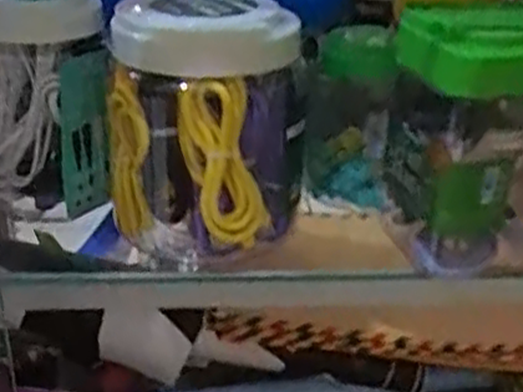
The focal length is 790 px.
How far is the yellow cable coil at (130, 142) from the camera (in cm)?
59.5
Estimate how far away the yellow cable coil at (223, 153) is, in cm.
53.7
